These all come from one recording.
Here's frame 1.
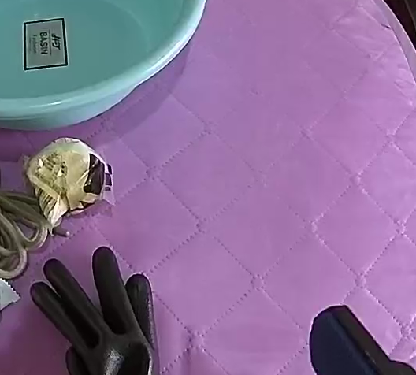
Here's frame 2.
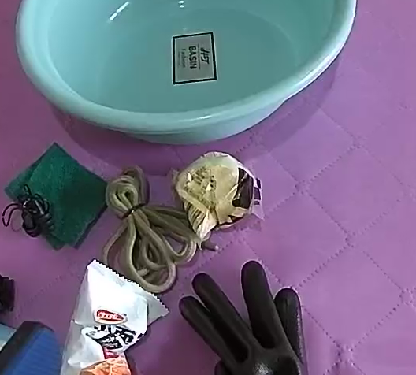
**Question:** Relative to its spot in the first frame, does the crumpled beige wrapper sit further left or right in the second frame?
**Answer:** right

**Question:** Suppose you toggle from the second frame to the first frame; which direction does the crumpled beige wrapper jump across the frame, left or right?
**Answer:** left

